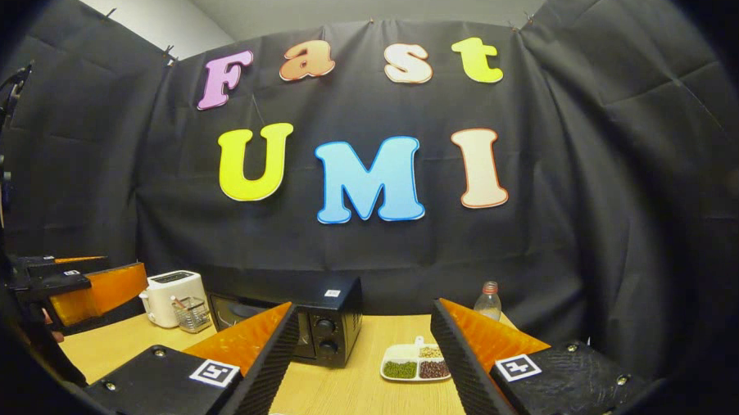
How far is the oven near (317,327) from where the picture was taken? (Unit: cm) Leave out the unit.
45.9
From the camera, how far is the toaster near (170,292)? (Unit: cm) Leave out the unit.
55.2
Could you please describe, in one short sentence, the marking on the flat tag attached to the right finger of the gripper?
It is a black-and-white square marker, like a simple printed code.
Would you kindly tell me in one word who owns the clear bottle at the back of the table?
Unknown
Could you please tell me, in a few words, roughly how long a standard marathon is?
About 42.2 kilometres
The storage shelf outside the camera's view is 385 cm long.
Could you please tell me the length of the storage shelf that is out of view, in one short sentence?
The storage shelf is 385 cm long.
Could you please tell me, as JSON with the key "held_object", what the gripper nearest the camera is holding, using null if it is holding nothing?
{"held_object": null}
